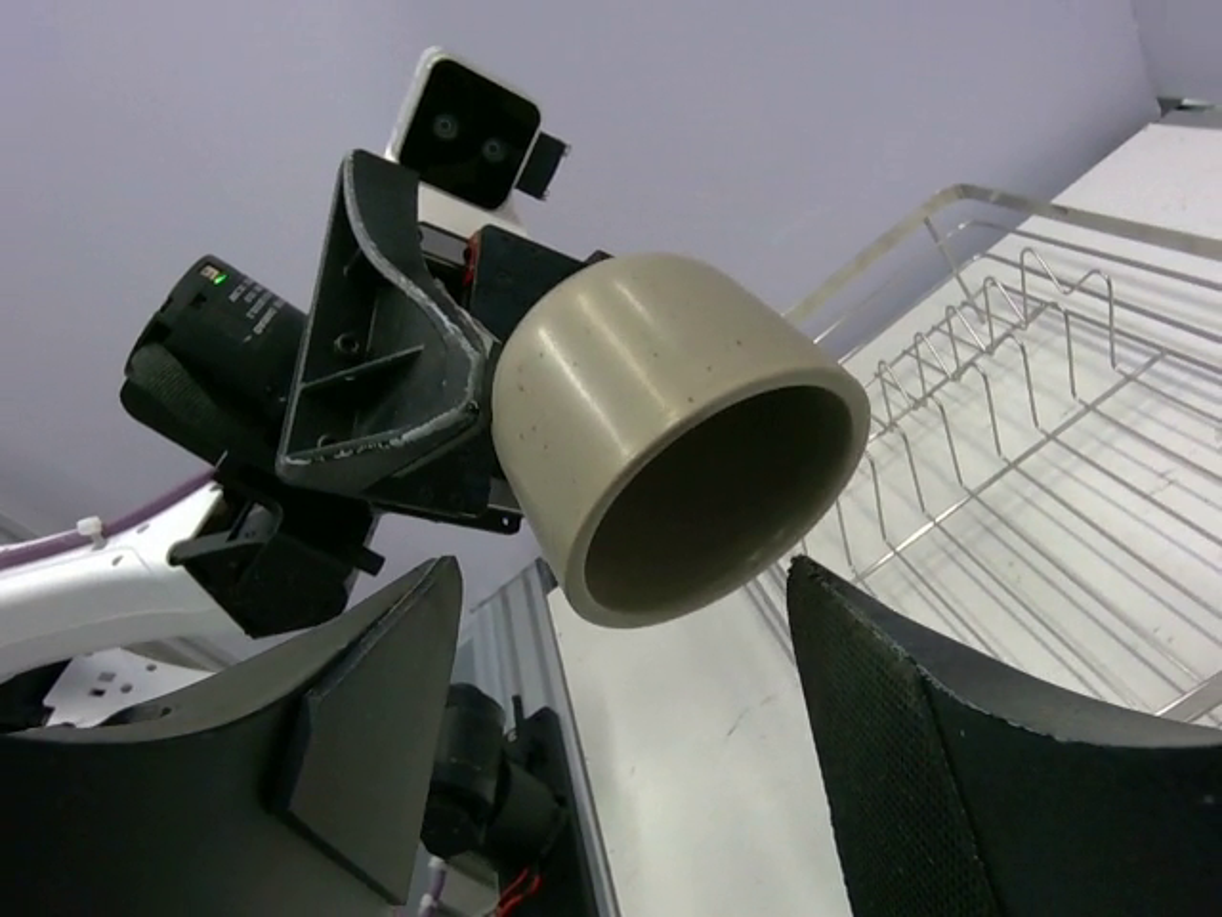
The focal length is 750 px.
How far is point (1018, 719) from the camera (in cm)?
6.9
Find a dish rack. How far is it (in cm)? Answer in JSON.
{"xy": [1028, 507], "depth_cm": 47.2}
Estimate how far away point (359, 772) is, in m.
0.094
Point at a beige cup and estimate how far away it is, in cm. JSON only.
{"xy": [676, 430], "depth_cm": 11.2}
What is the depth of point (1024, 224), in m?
0.658
